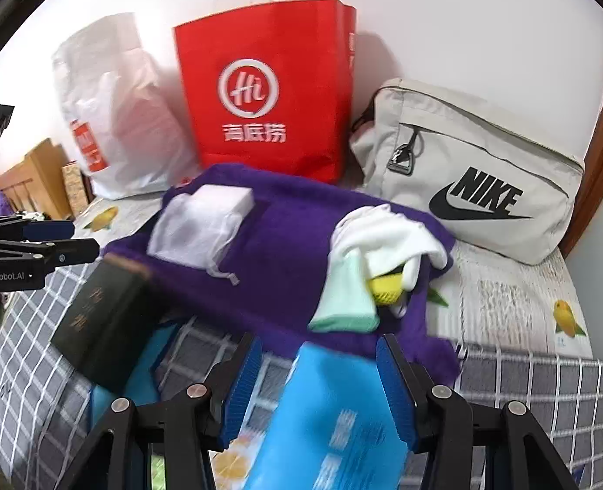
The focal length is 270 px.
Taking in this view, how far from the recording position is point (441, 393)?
6.6 centimetres

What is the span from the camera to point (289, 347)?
196 millimetres

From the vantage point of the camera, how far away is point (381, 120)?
0.31 meters

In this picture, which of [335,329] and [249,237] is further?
[249,237]

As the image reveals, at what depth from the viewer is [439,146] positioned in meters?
0.27

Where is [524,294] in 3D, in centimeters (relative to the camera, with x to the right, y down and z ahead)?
(27.7, 5.5, 24.5)

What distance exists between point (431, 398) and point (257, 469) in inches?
4.50

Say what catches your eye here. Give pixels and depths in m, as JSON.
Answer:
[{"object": "blue box", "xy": [335, 445], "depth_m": 0.118}, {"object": "purple towel", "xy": [288, 253], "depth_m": 0.299}, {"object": "sheer drawstring pouch", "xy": [191, 231], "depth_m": 0.305}, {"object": "white sponge block", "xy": [226, 197], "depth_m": 0.330}, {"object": "beige Nike bag", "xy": [479, 179], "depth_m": 0.259}, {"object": "white cloth", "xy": [383, 231], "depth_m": 0.214}]

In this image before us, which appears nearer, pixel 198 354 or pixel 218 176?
pixel 198 354

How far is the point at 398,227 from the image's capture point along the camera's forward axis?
20.6cm

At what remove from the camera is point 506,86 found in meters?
0.28

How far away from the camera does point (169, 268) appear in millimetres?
281

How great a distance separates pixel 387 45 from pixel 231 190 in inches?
12.75

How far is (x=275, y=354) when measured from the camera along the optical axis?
21.6 centimetres

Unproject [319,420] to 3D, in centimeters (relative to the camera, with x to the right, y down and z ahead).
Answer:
(0.9, 10.0, 13.0)

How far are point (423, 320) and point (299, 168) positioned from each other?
25.9cm

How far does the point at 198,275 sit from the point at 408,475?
277 millimetres

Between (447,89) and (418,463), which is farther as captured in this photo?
(447,89)
